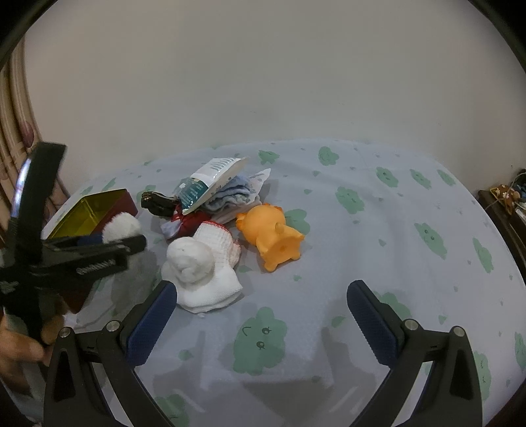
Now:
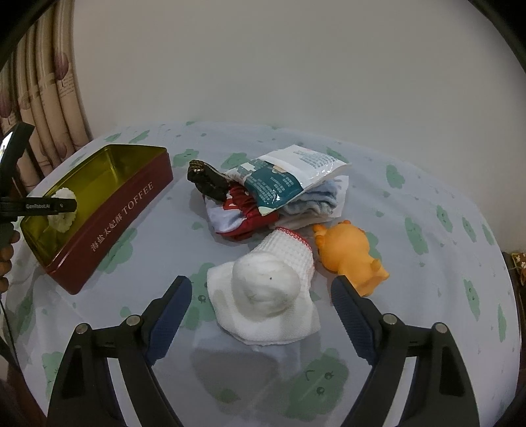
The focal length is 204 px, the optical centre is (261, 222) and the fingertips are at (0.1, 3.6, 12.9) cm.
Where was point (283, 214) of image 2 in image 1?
[209, 212]
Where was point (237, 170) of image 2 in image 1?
[176, 191]
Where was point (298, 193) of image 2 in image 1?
[204, 193]
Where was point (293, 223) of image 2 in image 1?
[222, 217]
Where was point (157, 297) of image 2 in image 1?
[138, 303]
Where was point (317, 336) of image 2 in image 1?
[251, 299]
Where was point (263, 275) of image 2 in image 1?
[179, 249]
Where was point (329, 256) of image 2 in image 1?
[248, 234]
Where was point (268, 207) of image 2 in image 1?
[188, 208]
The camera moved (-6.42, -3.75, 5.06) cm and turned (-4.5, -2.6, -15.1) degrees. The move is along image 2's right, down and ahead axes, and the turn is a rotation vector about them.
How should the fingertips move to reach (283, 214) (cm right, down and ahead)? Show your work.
Match in image 1: (209, 212)
Lens distortion: small
Corrected for the turn = (209, 212) rotated by (4.5, 2.6, 15.1) degrees = (225, 184)
Disparity in x = 225 - 283 = -58 px
Pixels from centre = 225 - 261 = -36 px
Depth = (focal length * move right - pixels from centre * move ahead) / disparity = (204 * (-6.42) - (-36) * 5.06) / (-58) = (-1309.68 - (-182.16)) / (-58) = -1127.52 / (-58) = 19.4 cm
Right of the camera = (x - centre x) * depth / focal length = (283 - 261) * 19.4 / 204 = 2.1 cm
Down from the camera = (y - centre y) * depth / focal length = (214 - 222) * 19.4 / 204 = -0.8 cm
Offset = (right, down, depth) - fingertips = (2.1, -0.8, 19.4) - (0.1, 3.6, 12.9) = (2.0, -4.4, 6.5) cm
Between the fingers? no
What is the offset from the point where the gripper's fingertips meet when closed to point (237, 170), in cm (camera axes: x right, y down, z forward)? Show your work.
Match in image 1: (176, 191)
Lens distortion: too large to triangulate
Estimated depth ≈ 22.1 cm
Right of the camera ≈ -2.7 cm
Down from the camera ≈ -5.8 cm
Offset = (right, down, depth) - fingertips = (-2.7, -5.8, 22.1) - (0.1, 3.6, 12.9) = (-2.8, -9.4, 9.2) cm
Between the fingers? no
